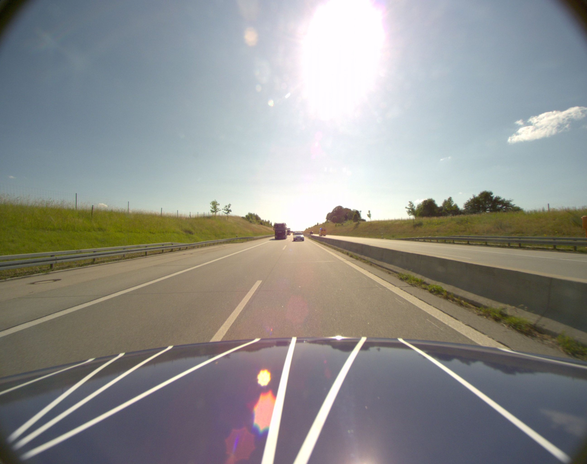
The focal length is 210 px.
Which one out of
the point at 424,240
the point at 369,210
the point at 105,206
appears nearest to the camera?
the point at 105,206

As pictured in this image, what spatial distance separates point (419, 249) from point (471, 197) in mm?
74536

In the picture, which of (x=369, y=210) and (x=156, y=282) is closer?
(x=156, y=282)

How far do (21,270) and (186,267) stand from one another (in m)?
5.91

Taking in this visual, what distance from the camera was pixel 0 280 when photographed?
7.83 m

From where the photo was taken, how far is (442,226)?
32.3 metres

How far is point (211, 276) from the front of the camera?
817cm

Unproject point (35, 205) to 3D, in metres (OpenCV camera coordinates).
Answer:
(-17.33, -1.95, 13.79)

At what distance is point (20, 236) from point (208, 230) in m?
23.2

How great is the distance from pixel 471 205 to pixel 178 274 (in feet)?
299

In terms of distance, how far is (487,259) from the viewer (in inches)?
446

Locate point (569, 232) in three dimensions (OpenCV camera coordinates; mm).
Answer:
(21755, -168, 16302)

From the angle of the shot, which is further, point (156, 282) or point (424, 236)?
point (424, 236)

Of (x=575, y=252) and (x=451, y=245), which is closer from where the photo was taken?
(x=575, y=252)

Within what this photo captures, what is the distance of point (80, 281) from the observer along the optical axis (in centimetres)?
807

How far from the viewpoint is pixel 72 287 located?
7.18 meters

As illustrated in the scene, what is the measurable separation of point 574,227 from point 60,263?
34125 mm

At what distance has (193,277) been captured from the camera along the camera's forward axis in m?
8.09

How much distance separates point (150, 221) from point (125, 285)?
18.2 meters

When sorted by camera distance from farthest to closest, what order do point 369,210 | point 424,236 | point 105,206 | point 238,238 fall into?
point 369,210, point 238,238, point 424,236, point 105,206

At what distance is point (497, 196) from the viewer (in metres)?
67.5

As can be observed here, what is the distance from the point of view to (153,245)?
646 inches

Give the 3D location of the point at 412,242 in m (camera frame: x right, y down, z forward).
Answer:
(15.62, 1.03, 27.38)
